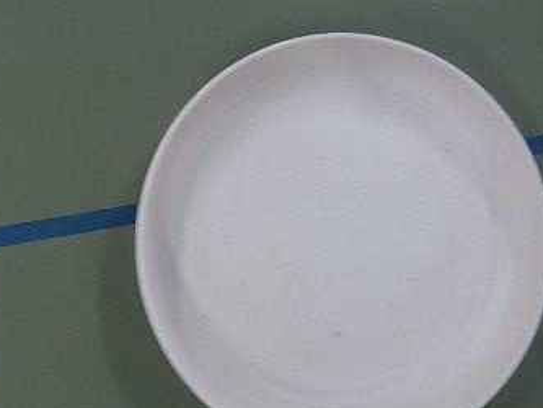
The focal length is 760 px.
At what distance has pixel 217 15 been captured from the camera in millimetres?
394

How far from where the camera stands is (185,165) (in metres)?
0.37

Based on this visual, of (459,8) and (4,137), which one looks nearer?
(4,137)

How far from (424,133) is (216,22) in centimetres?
12.2

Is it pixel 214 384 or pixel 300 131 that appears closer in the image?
pixel 214 384

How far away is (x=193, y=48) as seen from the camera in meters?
0.39

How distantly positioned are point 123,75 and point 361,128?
0.12 m

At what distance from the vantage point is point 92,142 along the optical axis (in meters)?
0.38

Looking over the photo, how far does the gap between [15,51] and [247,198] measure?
0.460 feet

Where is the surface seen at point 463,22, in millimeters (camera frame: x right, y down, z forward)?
(103, -98, 419)

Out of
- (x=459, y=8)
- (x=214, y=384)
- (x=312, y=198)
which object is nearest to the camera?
(x=214, y=384)

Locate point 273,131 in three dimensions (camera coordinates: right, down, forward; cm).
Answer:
(0.1, -3.7, 38.6)

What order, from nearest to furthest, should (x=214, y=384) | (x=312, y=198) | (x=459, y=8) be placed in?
(x=214, y=384) → (x=312, y=198) → (x=459, y=8)

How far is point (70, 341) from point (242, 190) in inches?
4.44

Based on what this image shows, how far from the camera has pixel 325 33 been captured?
380 mm

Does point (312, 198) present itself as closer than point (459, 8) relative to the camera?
Yes

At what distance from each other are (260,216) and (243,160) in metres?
0.03

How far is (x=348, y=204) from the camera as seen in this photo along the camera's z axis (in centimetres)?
39.1

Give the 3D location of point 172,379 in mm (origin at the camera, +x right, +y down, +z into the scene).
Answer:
(-49, 86, 373)

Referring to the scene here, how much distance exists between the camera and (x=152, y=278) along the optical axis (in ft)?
1.16

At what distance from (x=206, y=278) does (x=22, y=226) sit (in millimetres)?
95

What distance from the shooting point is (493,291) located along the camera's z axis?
0.39m

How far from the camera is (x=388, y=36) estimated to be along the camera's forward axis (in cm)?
41.0
